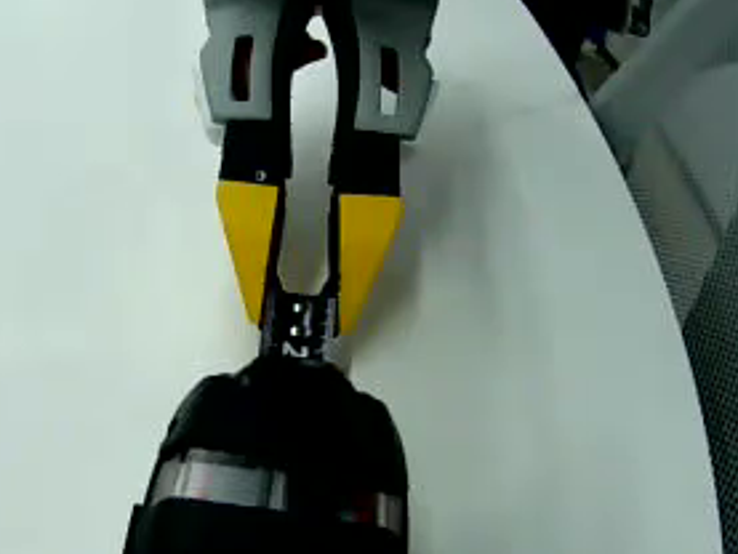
depth reading for pixel (153, 243): 224 millimetres.
sensor-to-pixel (270, 310) distance: 186 millimetres.
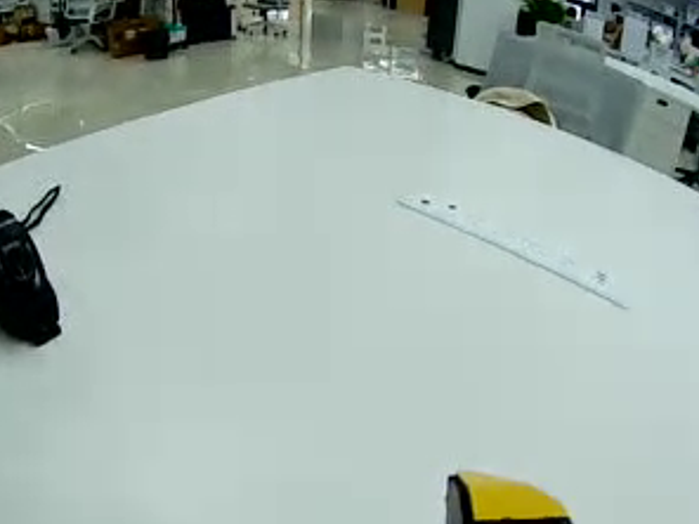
depth reading for pixel (624, 350): 428 millimetres.
sensor-to-pixel (46, 41) distance: 4460 millimetres.
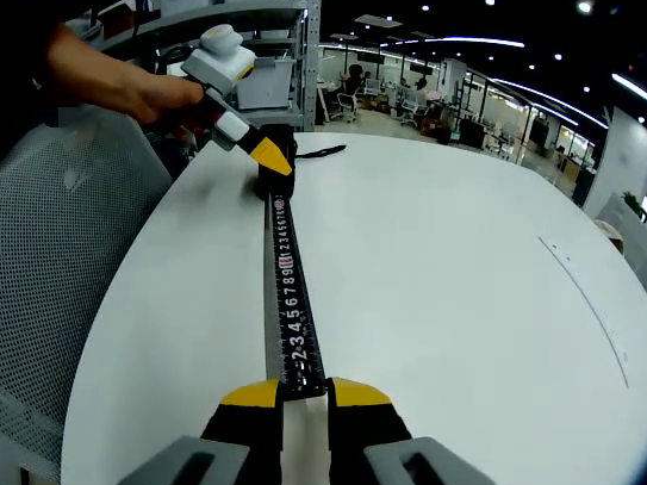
depth reading for pixel (470, 85): 4235 millimetres.
sensor-to-pixel (485, 231) distance: 296 millimetres.
